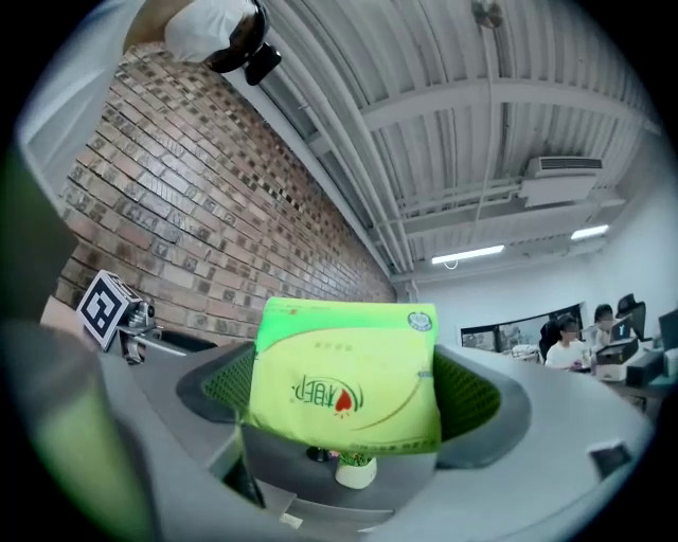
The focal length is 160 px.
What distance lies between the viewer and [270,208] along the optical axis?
80.2 centimetres

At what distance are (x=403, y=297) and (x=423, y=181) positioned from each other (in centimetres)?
272.8

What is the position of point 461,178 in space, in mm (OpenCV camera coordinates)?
(1509, -1140, 1550)

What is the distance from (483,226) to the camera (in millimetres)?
2029

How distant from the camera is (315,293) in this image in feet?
3.461

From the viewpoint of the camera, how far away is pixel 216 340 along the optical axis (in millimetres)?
475

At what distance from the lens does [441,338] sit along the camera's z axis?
2.902 m

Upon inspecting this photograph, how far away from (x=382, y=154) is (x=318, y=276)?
1.517 m

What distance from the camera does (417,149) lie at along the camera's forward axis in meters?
1.390

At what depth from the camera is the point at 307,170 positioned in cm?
117.5

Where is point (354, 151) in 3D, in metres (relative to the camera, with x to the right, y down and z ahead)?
(0.111, -0.946, 1.110)

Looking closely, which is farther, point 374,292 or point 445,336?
point 445,336

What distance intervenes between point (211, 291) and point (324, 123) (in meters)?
1.382

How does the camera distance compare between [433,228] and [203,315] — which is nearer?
[203,315]

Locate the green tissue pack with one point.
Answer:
[344, 373]

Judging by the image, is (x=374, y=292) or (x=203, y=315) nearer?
(x=203, y=315)

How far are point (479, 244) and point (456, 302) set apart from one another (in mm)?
1331

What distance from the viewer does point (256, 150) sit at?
2.393ft
